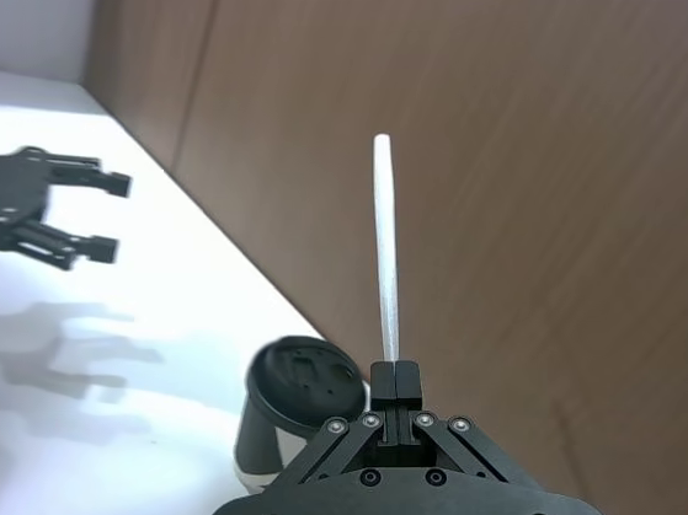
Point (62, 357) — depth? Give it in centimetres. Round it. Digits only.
39
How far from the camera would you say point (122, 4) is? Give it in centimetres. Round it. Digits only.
67
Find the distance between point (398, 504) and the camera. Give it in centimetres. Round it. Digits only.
10
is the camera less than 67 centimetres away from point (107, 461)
yes
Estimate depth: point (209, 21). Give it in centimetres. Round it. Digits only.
56
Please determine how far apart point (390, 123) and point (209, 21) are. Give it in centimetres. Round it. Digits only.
27
